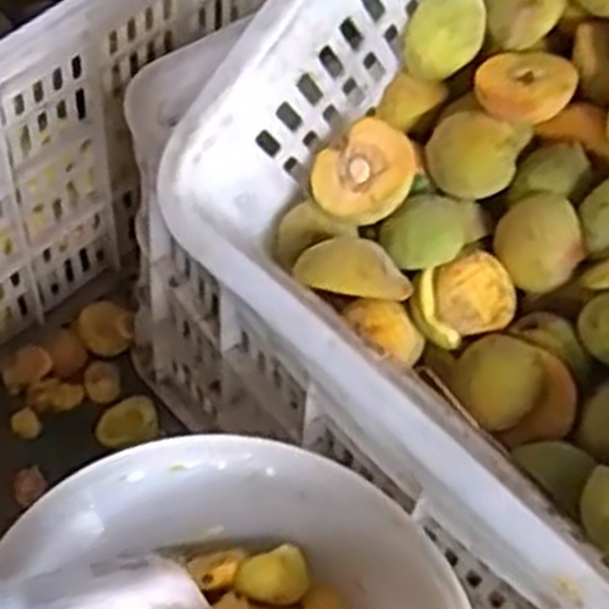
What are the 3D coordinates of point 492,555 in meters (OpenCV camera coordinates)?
(0.093, 0.126, 0.528)

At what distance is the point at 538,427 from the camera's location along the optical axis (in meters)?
0.544

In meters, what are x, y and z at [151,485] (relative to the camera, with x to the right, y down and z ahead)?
(-0.087, 0.103, 0.587)

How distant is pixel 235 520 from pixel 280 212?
0.626 feet

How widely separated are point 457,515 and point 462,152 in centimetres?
19.3

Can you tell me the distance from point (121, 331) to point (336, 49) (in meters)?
0.386

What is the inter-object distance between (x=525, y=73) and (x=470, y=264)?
0.107 m

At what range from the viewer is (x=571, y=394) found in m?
0.540

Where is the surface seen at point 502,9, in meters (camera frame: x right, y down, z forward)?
(0.101, -0.152, 0.590)

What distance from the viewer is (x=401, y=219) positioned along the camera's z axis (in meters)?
0.571

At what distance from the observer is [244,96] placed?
51.8 cm

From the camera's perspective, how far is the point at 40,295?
851 mm

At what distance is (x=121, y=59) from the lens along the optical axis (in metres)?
0.760

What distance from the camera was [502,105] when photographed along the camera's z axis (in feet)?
1.888

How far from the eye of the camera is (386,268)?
1.805 feet

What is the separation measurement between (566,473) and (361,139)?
201mm

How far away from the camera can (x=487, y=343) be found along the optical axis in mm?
559
